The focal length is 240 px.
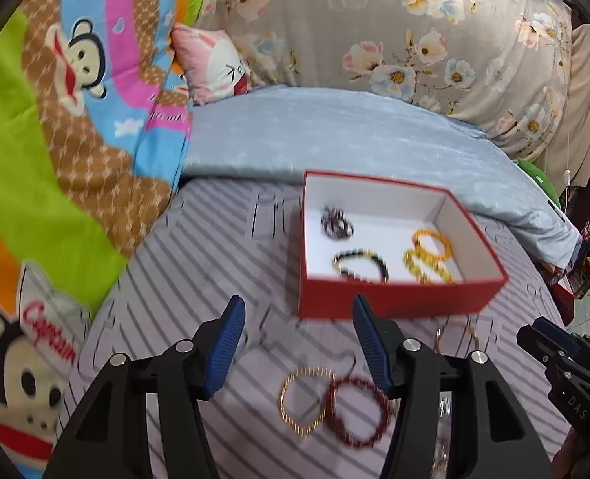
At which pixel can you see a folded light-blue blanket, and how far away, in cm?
(336, 137), 49.9 cm

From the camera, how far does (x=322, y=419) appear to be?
0.151 metres

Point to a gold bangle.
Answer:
(302, 401)

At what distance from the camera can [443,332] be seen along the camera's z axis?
0.208m

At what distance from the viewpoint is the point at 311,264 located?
272 millimetres

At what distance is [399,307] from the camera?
20.2 cm

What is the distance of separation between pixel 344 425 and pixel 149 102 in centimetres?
62.2

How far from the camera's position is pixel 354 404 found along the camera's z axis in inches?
6.34

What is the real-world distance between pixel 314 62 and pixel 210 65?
46.4cm

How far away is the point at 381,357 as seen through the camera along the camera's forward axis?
0.234ft

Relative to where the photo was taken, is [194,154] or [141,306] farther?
[194,154]

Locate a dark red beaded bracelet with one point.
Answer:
[357,414]

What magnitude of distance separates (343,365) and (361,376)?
19 millimetres

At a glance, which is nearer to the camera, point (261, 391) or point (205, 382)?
point (205, 382)

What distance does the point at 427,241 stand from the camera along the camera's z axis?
12.40 inches

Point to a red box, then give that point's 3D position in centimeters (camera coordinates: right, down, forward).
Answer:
(394, 301), at (8.7, 5.4, 19.4)

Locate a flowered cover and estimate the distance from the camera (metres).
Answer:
[394, 39], 0.696 metres

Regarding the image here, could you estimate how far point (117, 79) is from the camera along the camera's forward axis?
0.318 m

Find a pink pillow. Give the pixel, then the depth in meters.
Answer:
(214,66), 0.658 meters

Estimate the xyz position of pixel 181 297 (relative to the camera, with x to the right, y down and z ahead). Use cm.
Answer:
(-11.6, 5.9, 22.3)

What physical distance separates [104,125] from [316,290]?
0.433m

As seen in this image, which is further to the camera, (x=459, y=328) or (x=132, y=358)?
(x=459, y=328)

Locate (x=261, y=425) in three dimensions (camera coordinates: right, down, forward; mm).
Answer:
(-26, 143, 144)
